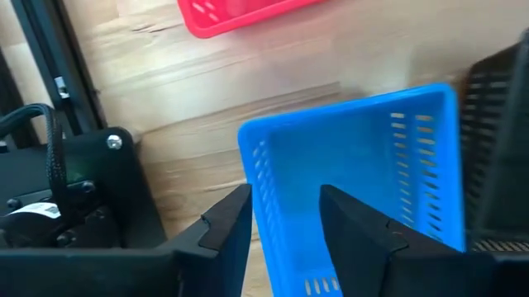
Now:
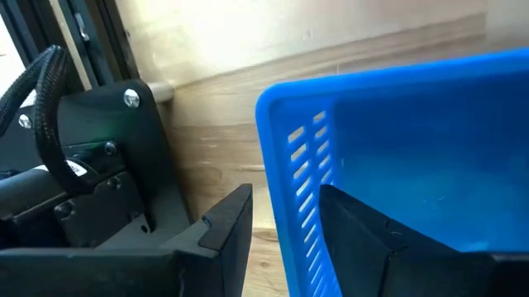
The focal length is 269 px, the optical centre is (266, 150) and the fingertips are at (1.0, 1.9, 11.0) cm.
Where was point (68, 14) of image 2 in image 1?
[47, 77]
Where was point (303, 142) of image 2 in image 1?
[259, 158]
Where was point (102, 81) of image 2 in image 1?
[80, 130]
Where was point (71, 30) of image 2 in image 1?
[49, 90]
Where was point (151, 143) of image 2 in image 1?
[129, 178]
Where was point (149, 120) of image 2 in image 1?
[129, 158]
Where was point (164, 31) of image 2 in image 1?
[132, 90]
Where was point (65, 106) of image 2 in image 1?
[35, 155]
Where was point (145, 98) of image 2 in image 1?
[126, 141]
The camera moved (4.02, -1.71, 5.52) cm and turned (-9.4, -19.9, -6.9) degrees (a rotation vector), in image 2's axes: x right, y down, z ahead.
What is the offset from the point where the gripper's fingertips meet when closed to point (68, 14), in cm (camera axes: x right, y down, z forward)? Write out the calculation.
Match in image 1: (47, 77)
Lens distortion: small
Without the rotation = (47, 77) rotated by (9.4, 19.9, 6.9) degrees = (175, 27)
Parallax in x = 175 - 68 = 107 px
Pixels from centre = 175 - 266 = -91 px
Depth = (focal length * move right - pixels from centre * move ahead) / parallax = (269 * 4.02 - (-91) * 5.52) / 107 = (1081.38 - (-502.32)) / 107 = 1583.7 / 107 = 14.8 cm
Right of the camera ≈ -11.1 cm
Down from the camera ≈ -7.6 cm
Offset = (right, down, depth) - fingertips = (-11.1, -7.6, 14.8) - (1.0, 1.9, 11.0) = (-12.1, -9.5, 3.8) cm
Between the fingers? no
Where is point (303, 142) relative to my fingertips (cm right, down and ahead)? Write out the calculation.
Match in image 1: (259, 158)
Lens distortion: small
Without the rotation = (259, 158) rotated by (9.4, 19.9, 6.9) degrees = (358, 118)
Parallax in x = 358 - 303 = 55 px
Pixels from centre = 358 - 266 = 92 px
Depth = (focal length * move right - pixels from centre * move ahead) / parallax = (269 * 4.02 - 92 * 5.52) / 55 = (1081.38 - 507.84) / 55 = 573.54 / 55 = 10.4 cm
Right of the camera = (x - centre x) * depth / focal length = (303 - 266) * 10.4 / 269 = 1.4 cm
Down from the camera = (y - centre y) * depth / focal length = (142 - 150) * 10.4 / 269 = -0.3 cm
Offset = (right, down, depth) - fingertips = (1.4, -0.3, 10.4) - (1.0, 1.9, 11.0) = (0.4, -2.2, -0.6) cm
Between the fingers? no
